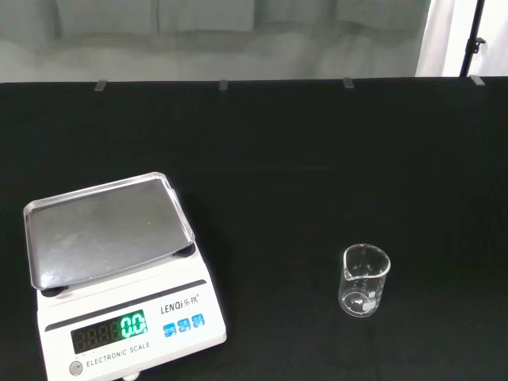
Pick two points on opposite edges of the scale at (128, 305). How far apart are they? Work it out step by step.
Actual size ~ 18.3 cm
Edges: (38, 301), (203, 262)
Size in pixels = sqrt((203 - 38)**2 + (301 - 262)**2) = 170 px
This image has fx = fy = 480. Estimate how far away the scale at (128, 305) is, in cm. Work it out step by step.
Distance = focal length * actual size / size in pixels = 480 * 18.3 / 170 = 51.7 cm
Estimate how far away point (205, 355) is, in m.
0.548
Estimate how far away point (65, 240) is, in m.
0.581
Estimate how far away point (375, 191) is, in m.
0.766
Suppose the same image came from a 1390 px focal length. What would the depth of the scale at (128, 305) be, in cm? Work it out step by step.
Distance = focal length * actual size / size in pixels = 1390 * 18.3 / 170 = 149.6 cm
